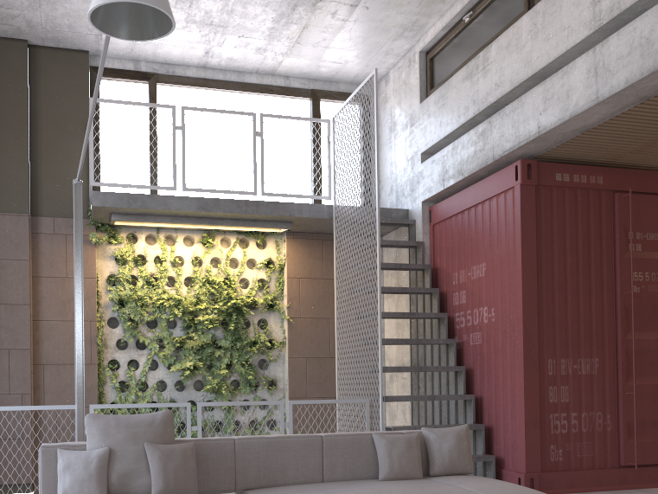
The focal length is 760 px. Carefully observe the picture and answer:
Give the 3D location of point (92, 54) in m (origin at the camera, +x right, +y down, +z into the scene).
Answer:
(-2.81, -2.25, 9.48)

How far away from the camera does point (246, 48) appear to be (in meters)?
9.41

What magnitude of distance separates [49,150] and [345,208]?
3.51m

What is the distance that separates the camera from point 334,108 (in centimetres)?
1040

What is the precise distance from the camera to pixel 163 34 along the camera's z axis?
170 inches

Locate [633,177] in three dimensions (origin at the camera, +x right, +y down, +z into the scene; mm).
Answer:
(2942, -647, 7638)

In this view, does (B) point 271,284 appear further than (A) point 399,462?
Yes

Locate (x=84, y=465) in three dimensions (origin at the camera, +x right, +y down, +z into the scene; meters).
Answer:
(-1.49, 1.31, 4.43)

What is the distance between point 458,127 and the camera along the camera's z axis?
8.27m

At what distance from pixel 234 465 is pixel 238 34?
18.5 ft

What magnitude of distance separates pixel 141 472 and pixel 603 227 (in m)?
5.05

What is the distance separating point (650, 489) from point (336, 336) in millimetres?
3609

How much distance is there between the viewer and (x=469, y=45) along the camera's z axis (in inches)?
329

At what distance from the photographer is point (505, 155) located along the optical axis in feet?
24.0

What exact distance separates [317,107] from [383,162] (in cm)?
111

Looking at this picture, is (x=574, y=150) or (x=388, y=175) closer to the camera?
(x=574, y=150)

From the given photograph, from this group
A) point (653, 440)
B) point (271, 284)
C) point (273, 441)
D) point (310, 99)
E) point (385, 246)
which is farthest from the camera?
point (310, 99)

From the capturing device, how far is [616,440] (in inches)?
280

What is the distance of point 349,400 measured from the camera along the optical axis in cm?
740

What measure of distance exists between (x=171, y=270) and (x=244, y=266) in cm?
91

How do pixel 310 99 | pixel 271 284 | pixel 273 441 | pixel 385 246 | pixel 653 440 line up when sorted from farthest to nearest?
pixel 310 99, pixel 271 284, pixel 385 246, pixel 653 440, pixel 273 441

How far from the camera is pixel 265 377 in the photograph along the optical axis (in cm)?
933

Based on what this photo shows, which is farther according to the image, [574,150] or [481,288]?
[481,288]
